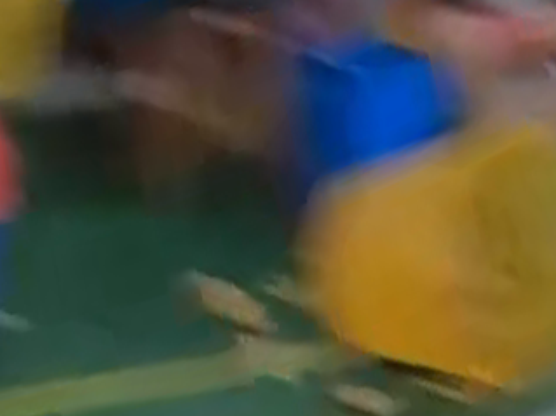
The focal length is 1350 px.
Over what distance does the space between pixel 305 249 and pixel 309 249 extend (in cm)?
1.5

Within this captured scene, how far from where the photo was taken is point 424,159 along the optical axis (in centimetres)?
272.3

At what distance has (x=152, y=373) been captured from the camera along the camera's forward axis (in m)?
2.526

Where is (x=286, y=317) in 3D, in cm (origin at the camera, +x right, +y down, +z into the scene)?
(1.9, 23.1, 284.9)

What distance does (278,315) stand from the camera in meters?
2.844

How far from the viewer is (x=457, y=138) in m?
2.680

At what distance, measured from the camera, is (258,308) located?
285.1cm

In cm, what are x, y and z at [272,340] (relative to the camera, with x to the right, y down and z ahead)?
(-1.1, 28.0, 287.4)

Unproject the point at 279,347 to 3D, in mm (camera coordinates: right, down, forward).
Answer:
(4, 294, 2863)

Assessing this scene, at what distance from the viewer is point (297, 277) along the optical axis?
9.192ft

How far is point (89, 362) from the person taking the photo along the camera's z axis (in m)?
2.805

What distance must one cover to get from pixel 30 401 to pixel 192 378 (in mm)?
307

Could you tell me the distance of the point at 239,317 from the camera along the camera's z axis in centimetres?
283.3

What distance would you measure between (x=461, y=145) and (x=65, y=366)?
3.025ft

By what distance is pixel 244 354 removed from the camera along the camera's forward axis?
112.64 inches
